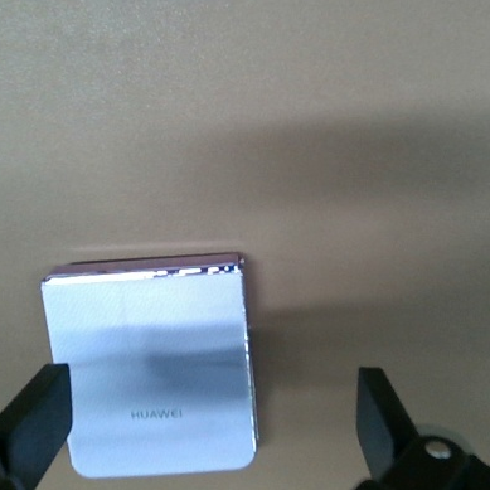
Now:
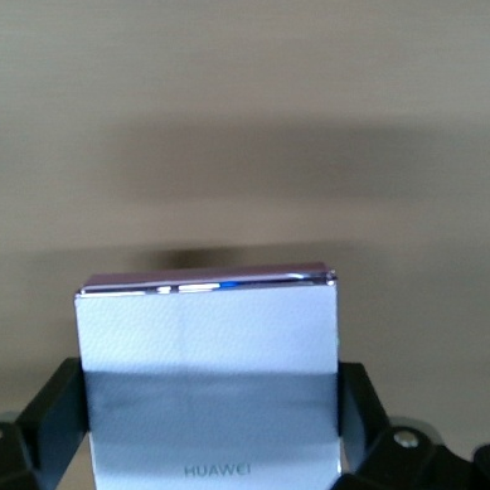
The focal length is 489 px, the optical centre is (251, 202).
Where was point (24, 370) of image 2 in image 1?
out of view
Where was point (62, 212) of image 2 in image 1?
out of view
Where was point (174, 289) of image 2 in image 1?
moved
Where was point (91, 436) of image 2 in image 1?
moved
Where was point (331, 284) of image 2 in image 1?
moved
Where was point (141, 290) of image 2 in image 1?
moved
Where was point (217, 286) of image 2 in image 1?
moved
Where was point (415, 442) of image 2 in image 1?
on the gripper
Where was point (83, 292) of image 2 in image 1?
moved
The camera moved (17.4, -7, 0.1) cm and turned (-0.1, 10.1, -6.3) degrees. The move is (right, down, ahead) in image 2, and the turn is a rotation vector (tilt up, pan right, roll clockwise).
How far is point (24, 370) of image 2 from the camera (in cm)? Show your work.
In image 1: out of view, so can't triangulate
Depth by eye ≈ 19.2 cm
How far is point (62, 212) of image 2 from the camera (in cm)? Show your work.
In image 1: out of view, so can't triangulate
Depth by eye ≈ 18.1 cm
